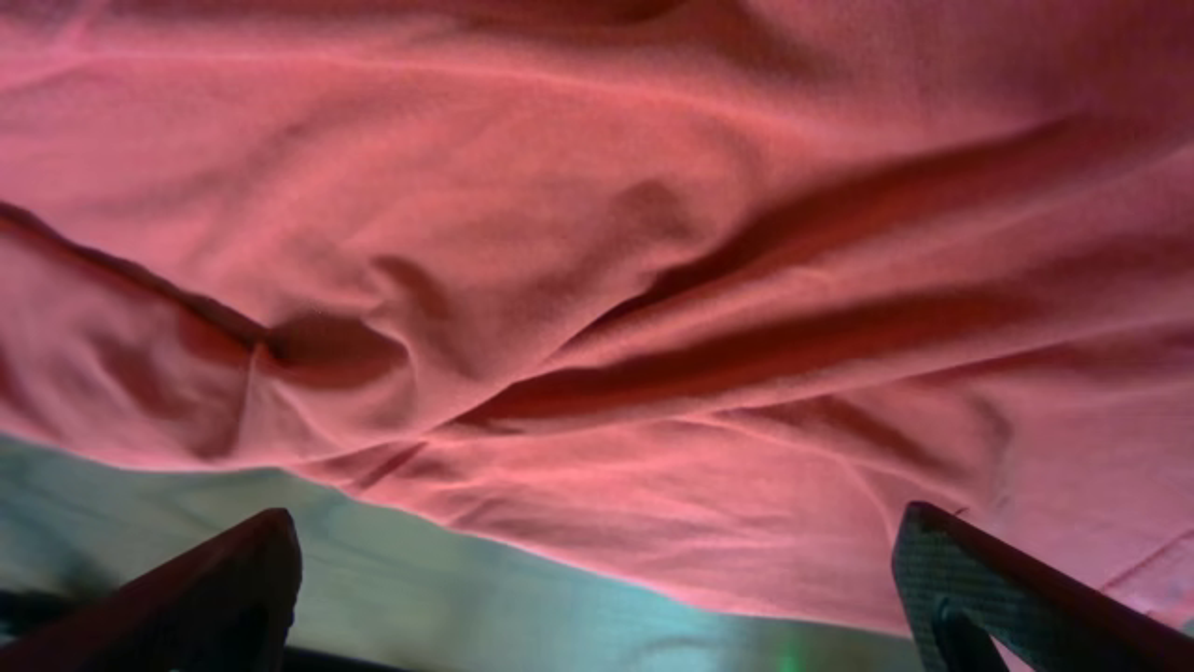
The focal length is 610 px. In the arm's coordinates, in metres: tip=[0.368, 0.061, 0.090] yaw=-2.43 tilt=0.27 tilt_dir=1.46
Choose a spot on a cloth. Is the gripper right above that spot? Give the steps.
Cloth: pixel (653, 280)
Where the gripper would land: (661, 258)
Error right in the picture ≈ -0.002 m
Error up in the picture ≈ -0.008 m
Picture right, in the arm's axes = (cos(yaw), sin(yaw)) = (cos(-2.43), sin(-2.43)) = (-0.757, -0.653)
Picture up, in the arm's axes = (-sin(yaw), cos(yaw)) = (0.653, -0.757)
Move = error right * picture right + error up * picture up = -0.002 * (-0.757, -0.653) + (-0.008) * (0.653, -0.757) = (-0.004, 0.007) m
Target = tip + move = (0.368, 0.061) + (-0.004, 0.007) = (0.364, 0.068) m
Length of the move = sqrt((-0.004)^2 + 0.007^2) = 0.008 m
Lined up (within 0.02 m)? 0.008 < 0.02, so yes
